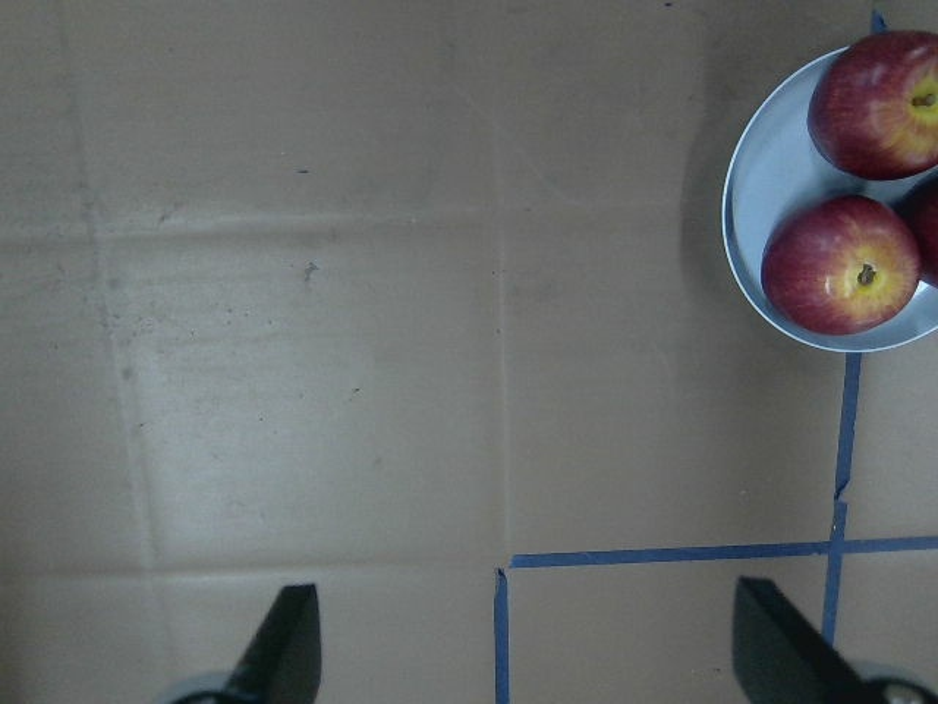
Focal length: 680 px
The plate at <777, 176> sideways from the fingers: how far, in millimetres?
173 mm right
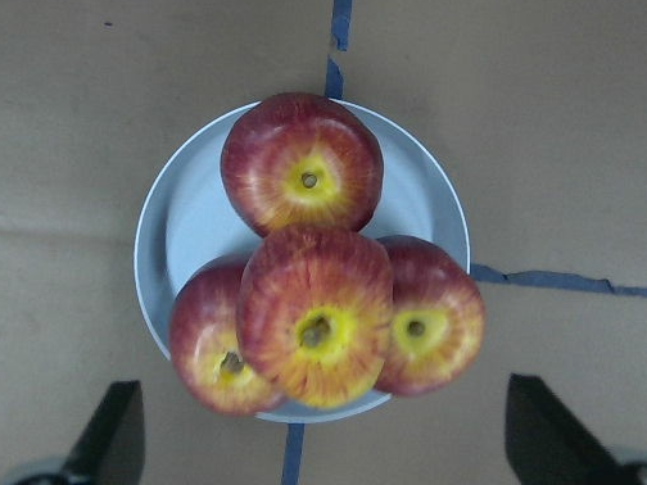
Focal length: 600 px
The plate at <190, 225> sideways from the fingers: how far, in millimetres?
62 mm left
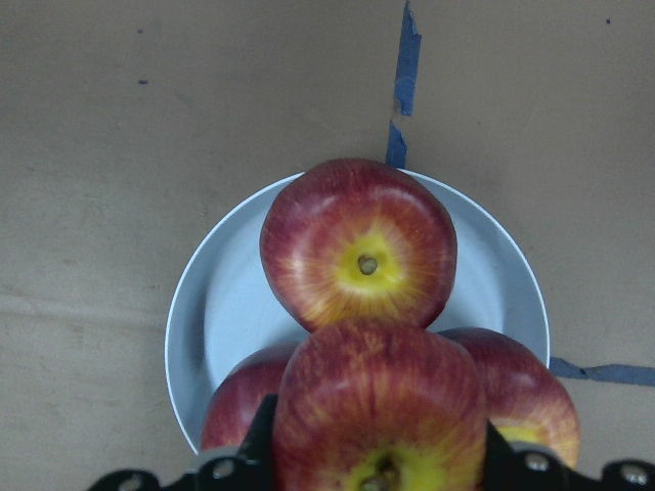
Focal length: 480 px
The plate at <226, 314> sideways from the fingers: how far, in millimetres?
64 mm left
